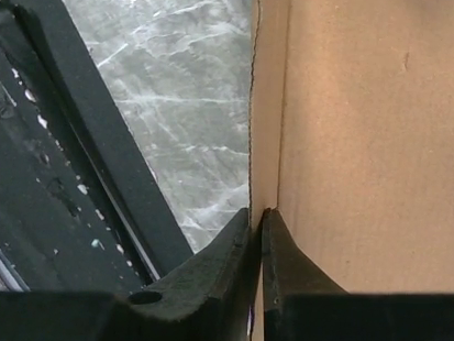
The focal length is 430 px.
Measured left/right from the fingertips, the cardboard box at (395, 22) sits 5.5cm right.
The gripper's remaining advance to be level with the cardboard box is 8.0cm.
